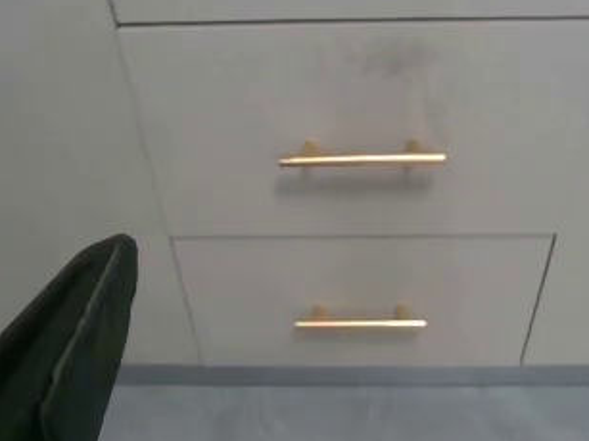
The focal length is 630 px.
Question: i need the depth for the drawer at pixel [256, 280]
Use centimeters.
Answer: about 66.9cm

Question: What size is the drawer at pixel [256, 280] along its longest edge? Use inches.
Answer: about 14.7in

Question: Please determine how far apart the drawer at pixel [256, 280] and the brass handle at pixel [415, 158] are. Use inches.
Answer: about 8.9in

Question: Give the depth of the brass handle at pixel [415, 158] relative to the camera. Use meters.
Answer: about 0.544m

